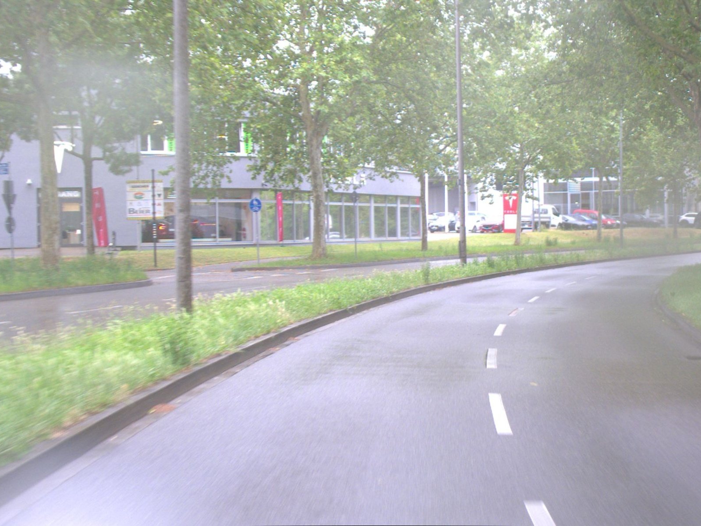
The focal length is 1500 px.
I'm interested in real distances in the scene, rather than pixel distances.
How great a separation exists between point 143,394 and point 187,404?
101cm

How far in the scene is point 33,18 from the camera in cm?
3861

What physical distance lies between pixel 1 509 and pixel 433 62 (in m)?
56.7

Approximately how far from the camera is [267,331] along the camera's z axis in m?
20.1

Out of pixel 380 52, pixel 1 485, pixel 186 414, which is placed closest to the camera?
pixel 1 485

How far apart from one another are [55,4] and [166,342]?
86.6 ft

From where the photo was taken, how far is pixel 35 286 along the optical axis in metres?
34.9

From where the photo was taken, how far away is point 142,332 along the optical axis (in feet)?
60.0

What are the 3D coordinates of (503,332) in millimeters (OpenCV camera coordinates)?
(2540, 1134, 24871)

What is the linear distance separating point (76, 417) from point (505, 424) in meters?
3.83

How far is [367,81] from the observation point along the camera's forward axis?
194 ft

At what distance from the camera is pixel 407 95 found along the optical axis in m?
72.7

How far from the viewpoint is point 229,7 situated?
4301 cm

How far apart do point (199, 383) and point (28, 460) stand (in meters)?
5.52

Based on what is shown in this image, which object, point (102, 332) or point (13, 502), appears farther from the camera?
point (102, 332)

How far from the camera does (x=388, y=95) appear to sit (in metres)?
71.5

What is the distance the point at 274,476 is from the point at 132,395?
10.1 feet

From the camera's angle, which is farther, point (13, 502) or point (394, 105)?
point (394, 105)

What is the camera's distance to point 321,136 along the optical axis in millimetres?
65705

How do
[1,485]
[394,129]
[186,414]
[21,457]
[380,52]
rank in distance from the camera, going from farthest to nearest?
[394,129], [380,52], [186,414], [21,457], [1,485]

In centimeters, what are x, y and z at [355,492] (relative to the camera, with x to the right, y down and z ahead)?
(3, 140, 924)

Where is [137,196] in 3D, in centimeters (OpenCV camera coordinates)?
(-1079, -336, 7621)

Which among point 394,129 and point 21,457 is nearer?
point 21,457
